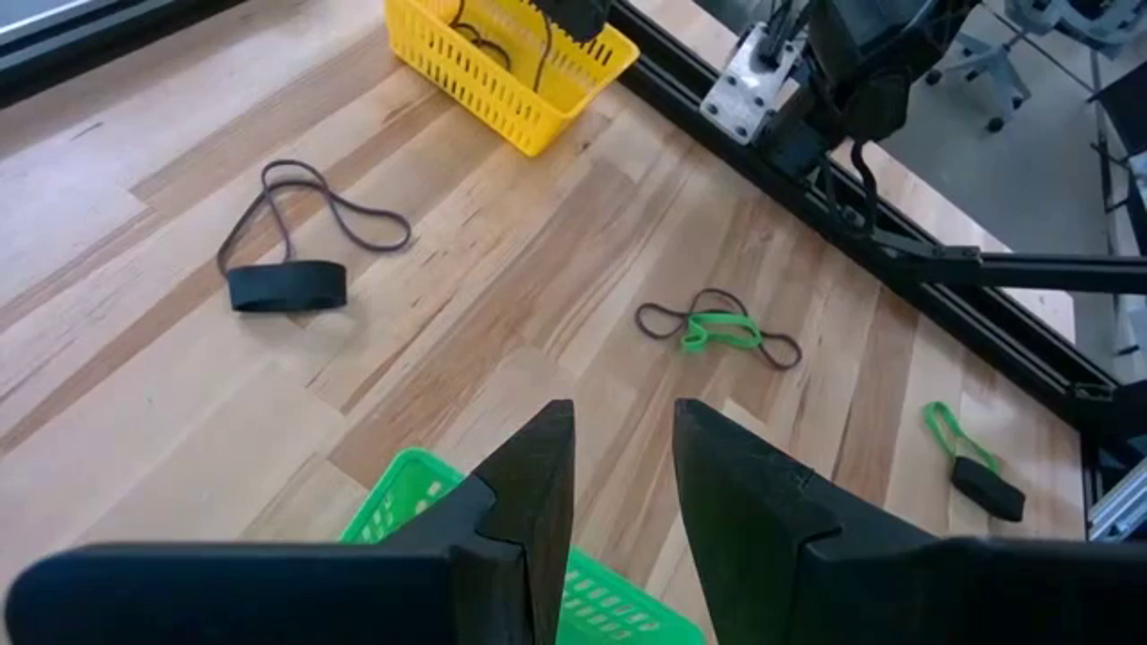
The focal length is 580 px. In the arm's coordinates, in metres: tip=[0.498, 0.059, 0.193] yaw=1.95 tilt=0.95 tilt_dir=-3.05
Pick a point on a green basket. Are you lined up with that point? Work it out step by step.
Green basket: pixel (612, 611)
Going straight down, the gripper lands at: (445, 577)
Offset right in the picture ≈ 0.070 m
Offset up in the picture ≈ -0.016 m
Picture right, in the arm's axes = (cos(yaw), sin(yaw)) = (cos(1.95), sin(1.95)) = (-0.370, 0.929)
Picture up, in the arm's axes = (-sin(yaw), cos(yaw)) = (-0.929, -0.370)
Move = offset right × picture right + offset up × picture up = 0.070 × (-0.370, 0.929) + (-0.016) × (-0.929, -0.370) = (-0.011, 0.071) m
Target = tip + move = (0.498, 0.059) + (-0.011, 0.071) = (0.487, 0.130) m
Distance to move = √((-0.011)² + 0.071²) = 0.072 m
Lined up (within 0.02 m)? 0.072 ≥ 0.02, so no
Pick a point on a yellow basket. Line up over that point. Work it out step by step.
Yellow basket: pixel (524, 113)
Going straight down, the gripper lands at: (445, 577)
Offset right in the picture ≈ 0.012 m
Offset up in the picture ≈ 0.273 m
Picture right, in the arm's axes = (cos(yaw), sin(yaw)) = (cos(1.95), sin(1.95)) = (-0.370, 0.929)
Picture up, in the arm's axes = (-sin(yaw), cos(yaw)) = (-0.929, -0.370)
Move = offset right × picture right + offset up × picture up = 0.012 × (-0.370, 0.929) + 0.273 × (-0.929, -0.370) = (-0.258, -0.090) m
Target = tip + move = (0.498, 0.059) + (-0.258, -0.090) = (0.240, -0.031) m
Distance to move = √((-0.258)² + (-0.090)²) = 0.273 m
Lined up before the move (within 0.02 m)? 0.273 ≥ 0.02, so no
